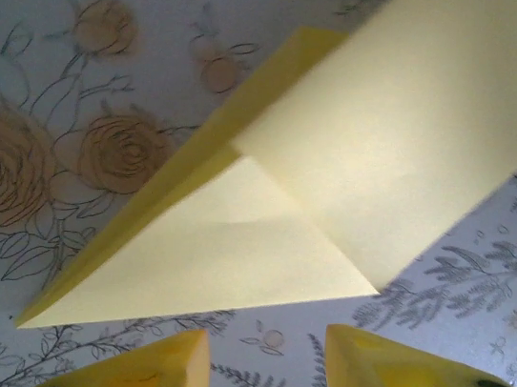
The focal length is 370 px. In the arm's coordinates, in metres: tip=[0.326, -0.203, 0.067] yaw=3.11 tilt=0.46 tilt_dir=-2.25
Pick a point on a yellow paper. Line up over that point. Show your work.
Yellow paper: pixel (392, 137)
Where the gripper would land: (234, 296)
Gap right in the image ≈ 0.052 m
Gap up in the image ≈ 0.055 m
Image right, in the arm's axes = (cos(yaw), sin(yaw)) = (cos(3.11), sin(3.11)) = (-1.000, 0.032)
Image up, in the arm's axes = (-sin(yaw), cos(yaw)) = (-0.032, -1.000)
Move = gap right * image right + gap up * image up = 0.052 * (-1.000, 0.032) + 0.055 * (-0.032, -1.000) = (-0.054, -0.053) m
Target = tip + move = (0.326, -0.203) + (-0.054, -0.053) = (0.272, -0.256) m
Distance to move = sqrt((-0.054)^2 + (-0.053)^2) = 0.076 m
Already lined up (within 0.02 m)? 0.076 >= 0.02, so no
